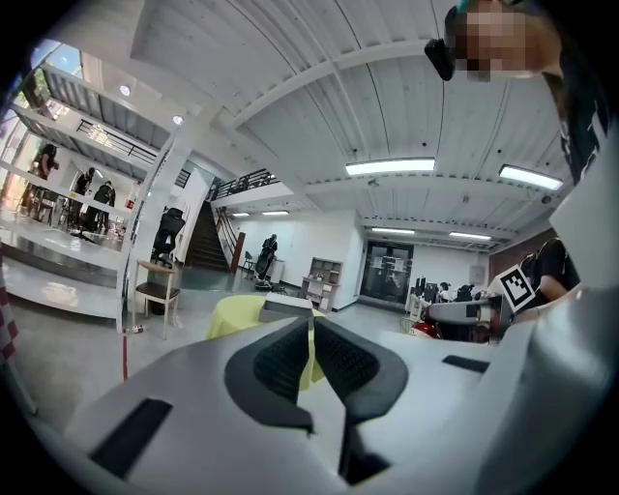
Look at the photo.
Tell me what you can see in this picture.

A wide fisheye view past two black gripper fingers shows a large bright indoor space with a white ceiling, strip lights, a staircase, a wooden chair and a few people.

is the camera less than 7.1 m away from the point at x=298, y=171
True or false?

True.

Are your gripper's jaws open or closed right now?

My gripper looks closed, or very nearly so, with its two black fingertips close together.

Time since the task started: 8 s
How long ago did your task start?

8 seconds ago

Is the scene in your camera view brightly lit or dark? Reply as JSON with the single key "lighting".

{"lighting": "brightly lit"}

